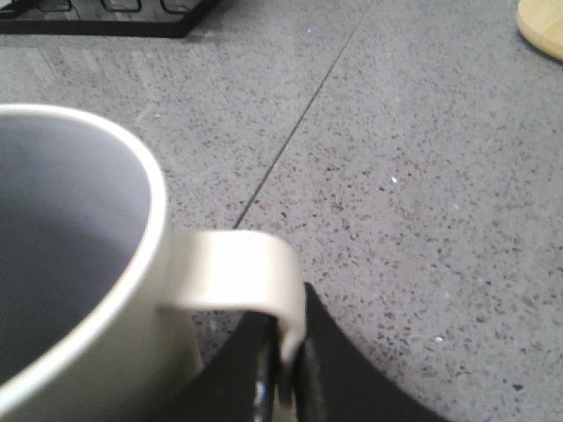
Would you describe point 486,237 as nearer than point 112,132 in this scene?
No

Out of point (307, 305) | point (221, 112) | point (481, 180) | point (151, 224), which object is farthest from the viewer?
point (221, 112)

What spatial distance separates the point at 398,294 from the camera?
0.168 metres

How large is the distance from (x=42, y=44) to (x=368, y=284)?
0.370 metres

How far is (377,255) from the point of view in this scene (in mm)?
182

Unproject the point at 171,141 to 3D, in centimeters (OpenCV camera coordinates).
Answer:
(-6.4, -3.5, 25.9)

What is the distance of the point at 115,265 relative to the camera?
0.122m

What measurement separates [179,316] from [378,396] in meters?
0.041

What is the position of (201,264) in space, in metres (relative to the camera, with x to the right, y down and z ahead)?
(-0.015, 0.012, 0.082)

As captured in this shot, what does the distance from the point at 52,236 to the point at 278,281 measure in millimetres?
70

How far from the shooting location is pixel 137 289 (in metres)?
0.068

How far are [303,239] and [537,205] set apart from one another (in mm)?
104

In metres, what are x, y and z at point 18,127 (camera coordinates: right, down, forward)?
(-0.059, -0.017, 0.100)

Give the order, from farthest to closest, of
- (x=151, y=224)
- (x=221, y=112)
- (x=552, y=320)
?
(x=221, y=112)
(x=552, y=320)
(x=151, y=224)

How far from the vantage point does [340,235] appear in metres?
0.192

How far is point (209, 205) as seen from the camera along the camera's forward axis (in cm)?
21.6

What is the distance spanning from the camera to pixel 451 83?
0.270 metres

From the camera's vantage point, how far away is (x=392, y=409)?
0.201 ft

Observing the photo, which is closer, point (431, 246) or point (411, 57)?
point (431, 246)

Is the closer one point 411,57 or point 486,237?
point 486,237

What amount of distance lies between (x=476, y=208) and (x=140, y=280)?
16.8 centimetres

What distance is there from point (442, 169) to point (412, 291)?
0.075 meters

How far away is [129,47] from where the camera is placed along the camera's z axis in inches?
14.34
